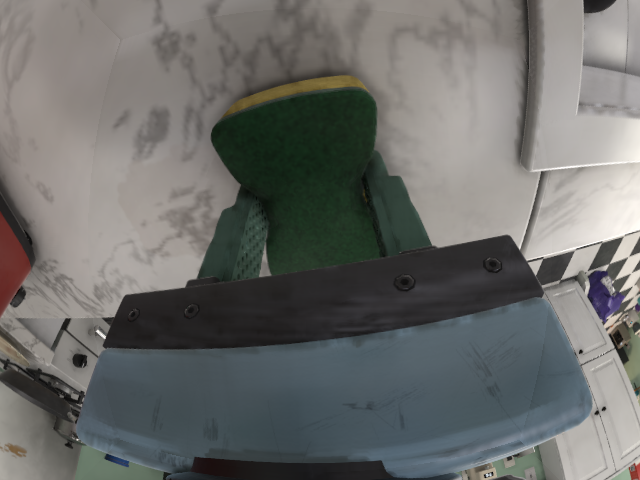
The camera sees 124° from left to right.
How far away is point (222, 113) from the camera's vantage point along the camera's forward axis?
129 millimetres

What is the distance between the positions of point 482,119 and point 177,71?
0.506ft

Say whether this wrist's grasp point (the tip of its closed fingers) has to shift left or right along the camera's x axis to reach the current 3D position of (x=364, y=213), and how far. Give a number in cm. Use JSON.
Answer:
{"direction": "right", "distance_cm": 2.4}

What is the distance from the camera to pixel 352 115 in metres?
0.10

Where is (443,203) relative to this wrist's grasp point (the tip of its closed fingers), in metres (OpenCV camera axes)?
(0.077, 0.010, 0.016)

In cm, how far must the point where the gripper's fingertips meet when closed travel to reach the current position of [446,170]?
7.4

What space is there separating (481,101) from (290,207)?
0.362ft

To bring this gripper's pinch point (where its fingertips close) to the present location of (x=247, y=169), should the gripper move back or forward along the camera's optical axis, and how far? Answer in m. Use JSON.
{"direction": "back", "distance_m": 0.033}

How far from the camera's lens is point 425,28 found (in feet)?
0.34

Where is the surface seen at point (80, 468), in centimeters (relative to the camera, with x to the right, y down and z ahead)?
(-108.6, 103.6, 72.6)

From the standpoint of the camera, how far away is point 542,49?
3.58 inches

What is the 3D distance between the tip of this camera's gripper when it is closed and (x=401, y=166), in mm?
47

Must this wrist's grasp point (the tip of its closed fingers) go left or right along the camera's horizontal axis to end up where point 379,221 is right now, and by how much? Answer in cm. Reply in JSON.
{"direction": "right", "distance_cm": 2.3}

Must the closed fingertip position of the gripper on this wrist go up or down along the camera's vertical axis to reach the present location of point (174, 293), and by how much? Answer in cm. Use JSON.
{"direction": "down", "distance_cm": 4.7}

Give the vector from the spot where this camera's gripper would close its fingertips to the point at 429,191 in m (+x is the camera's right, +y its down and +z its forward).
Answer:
(0.066, 0.004, 0.011)

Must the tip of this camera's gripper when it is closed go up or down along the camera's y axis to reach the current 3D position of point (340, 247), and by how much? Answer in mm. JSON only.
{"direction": "down", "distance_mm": 36}

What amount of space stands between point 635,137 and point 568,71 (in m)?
0.09

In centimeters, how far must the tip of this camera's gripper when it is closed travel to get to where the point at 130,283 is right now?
18.2

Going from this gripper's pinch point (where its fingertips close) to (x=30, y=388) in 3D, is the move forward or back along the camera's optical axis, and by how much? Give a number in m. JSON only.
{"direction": "forward", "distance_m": 0.276}

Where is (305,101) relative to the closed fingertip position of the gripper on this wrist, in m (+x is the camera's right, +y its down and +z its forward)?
(-0.002, -0.017, -0.052)
